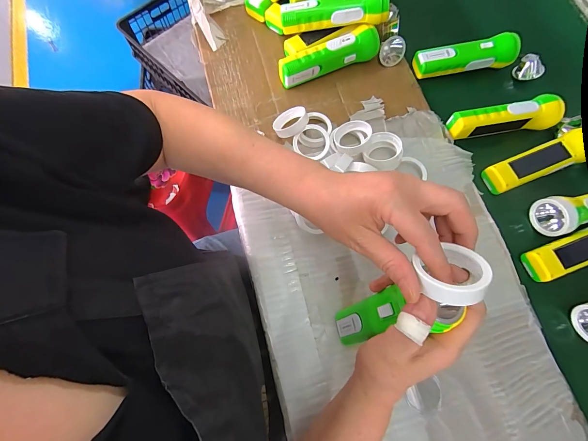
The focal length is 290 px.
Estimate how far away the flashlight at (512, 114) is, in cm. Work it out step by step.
Edges: (448, 131), (565, 107)
Physical size ≈ 17.6 cm
Size in pixels = √((565 − 448)² + (131 − 107)²) = 119 px
Depth = focal length × physical size ÷ size in pixels = 290 × 17.6 ÷ 119 = 42.9 cm
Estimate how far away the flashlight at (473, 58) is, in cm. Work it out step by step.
Edges: (413, 69), (521, 46)
Physical size ≈ 17.5 cm
Size in pixels = √((521 − 413)² + (69 − 46)²) = 110 px
Depth = focal length × physical size ÷ size in pixels = 290 × 17.5 ÷ 110 = 46.1 cm
